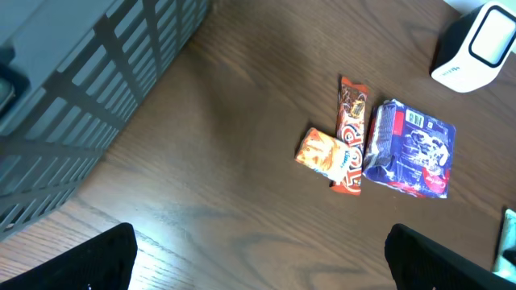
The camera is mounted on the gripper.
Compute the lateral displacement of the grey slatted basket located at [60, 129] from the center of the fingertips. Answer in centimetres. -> left 13.2 centimetres
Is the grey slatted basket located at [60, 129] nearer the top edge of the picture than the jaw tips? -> yes
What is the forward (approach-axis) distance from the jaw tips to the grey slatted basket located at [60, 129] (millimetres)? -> 89 millimetres
